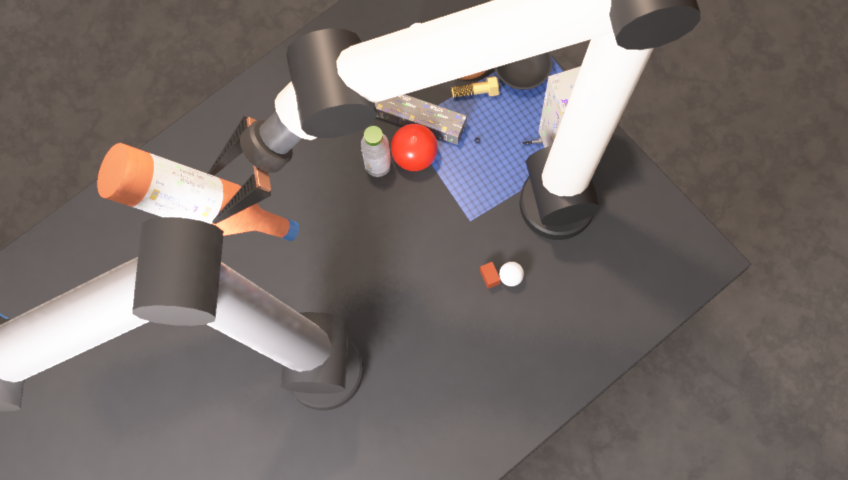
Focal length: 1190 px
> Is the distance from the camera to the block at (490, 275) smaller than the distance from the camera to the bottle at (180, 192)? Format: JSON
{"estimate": false}
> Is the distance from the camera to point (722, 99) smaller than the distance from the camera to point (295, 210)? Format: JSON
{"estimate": false}
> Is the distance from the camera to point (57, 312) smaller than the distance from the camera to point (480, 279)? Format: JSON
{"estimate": true}
